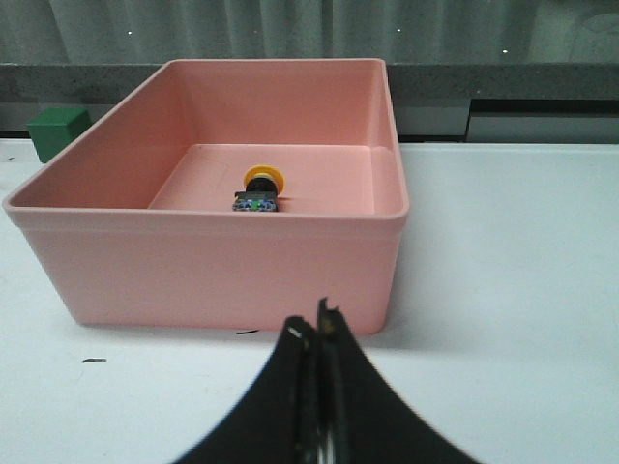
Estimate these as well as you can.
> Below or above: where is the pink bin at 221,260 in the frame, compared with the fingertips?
above
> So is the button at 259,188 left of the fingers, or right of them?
left
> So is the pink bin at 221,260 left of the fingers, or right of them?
left
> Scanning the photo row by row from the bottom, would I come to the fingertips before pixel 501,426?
no
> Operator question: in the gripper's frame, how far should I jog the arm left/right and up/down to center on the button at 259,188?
4.8 cm left, 5.3 cm down
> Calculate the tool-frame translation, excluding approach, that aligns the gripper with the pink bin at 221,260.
5.5 cm left, 5.3 cm down
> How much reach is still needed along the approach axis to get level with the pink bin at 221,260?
16.4 cm
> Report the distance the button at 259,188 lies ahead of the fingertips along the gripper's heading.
31.5 cm
